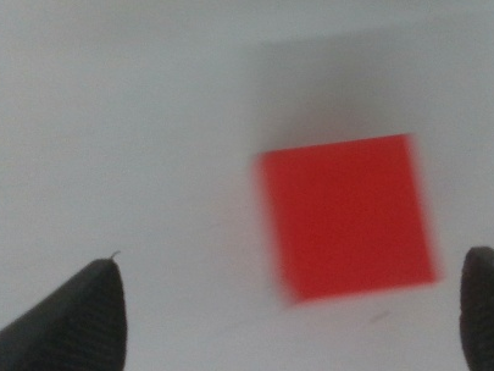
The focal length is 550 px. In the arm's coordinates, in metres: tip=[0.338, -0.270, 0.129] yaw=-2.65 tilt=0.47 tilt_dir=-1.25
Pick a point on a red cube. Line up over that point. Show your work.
Red cube: pixel (347, 215)
Spot straight below the gripper: (277, 256)
Offset right in the picture: about 0.024 m
Offset up in the picture: about 0.012 m
Picture right, in the arm's axes = (cos(yaw), sin(yaw)) = (cos(-2.65), sin(-2.65)) = (-0.882, -0.472)
Picture up, in the arm's axes = (-sin(yaw), cos(yaw)) = (0.472, -0.882)
Move = offset right * picture right + offset up * picture up = 0.024 * (-0.882, -0.472) + 0.012 * (0.472, -0.882) = (-0.016, -0.022) m
New position = tip + move = (0.338, -0.270) + (-0.016, -0.022) = (0.322, -0.292) m
Distance to move = sqrt((-0.016)^2 + (-0.022)^2) = 0.027 m
Already lined up (within 0.02 m)? 0.027 >= 0.02, so no
